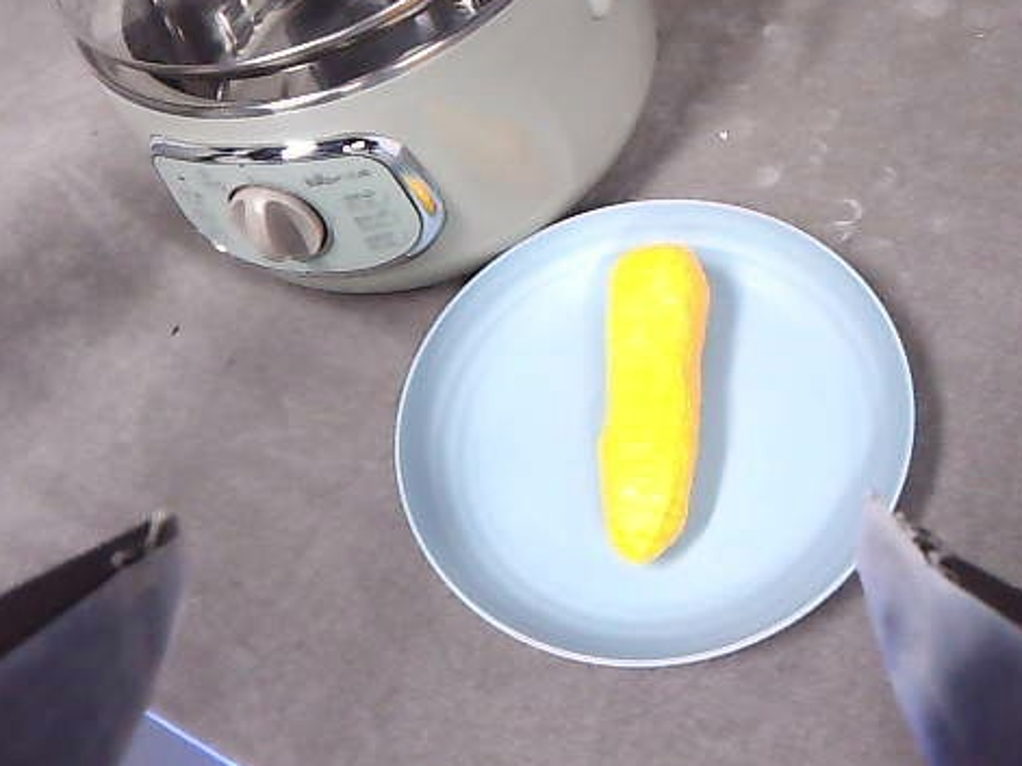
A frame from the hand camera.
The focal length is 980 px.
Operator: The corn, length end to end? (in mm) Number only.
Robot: 127
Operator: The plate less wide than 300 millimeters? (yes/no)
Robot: Yes
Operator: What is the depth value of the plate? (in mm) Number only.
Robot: 391
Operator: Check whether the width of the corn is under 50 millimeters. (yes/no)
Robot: Yes
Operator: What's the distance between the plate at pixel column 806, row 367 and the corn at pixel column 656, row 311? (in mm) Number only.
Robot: 65
